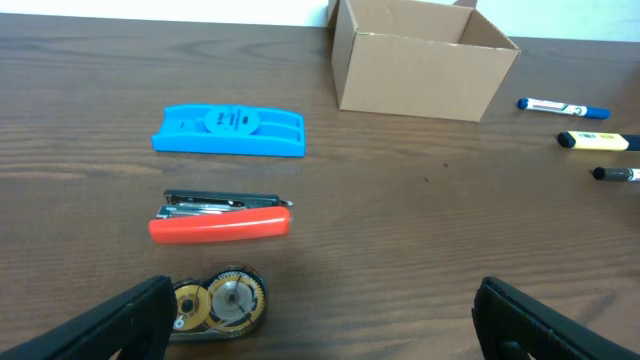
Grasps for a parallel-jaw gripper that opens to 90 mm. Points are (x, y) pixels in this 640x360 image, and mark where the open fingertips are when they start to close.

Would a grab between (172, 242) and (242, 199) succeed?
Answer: No

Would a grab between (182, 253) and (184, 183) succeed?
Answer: Yes

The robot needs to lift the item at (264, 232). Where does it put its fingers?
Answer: [[193, 253], [224, 190]]

